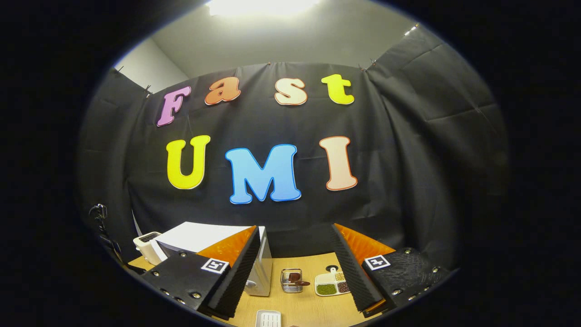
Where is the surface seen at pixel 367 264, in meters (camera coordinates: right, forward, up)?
(0.047, 0.061, -0.069)

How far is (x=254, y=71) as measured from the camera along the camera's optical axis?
715 mm

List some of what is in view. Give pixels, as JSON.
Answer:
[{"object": "table", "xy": [299, 304]}]

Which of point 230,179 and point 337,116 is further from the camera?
point 337,116

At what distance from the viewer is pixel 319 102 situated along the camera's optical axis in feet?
2.46

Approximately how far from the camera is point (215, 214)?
0.64m

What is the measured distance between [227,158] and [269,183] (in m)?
0.26

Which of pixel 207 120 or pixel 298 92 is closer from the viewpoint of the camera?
pixel 207 120

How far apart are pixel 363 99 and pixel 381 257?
981 millimetres

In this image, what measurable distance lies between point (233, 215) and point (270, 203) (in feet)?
0.69

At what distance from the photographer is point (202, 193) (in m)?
0.64

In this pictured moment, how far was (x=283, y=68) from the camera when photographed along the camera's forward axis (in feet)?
2.45

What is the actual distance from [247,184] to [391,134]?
0.87 meters

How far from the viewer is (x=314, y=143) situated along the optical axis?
728mm

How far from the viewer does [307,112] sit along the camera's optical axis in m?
0.74

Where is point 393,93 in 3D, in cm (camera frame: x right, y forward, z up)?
(61.3, 59.1, 50.0)

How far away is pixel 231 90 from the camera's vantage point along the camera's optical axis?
2.237 ft
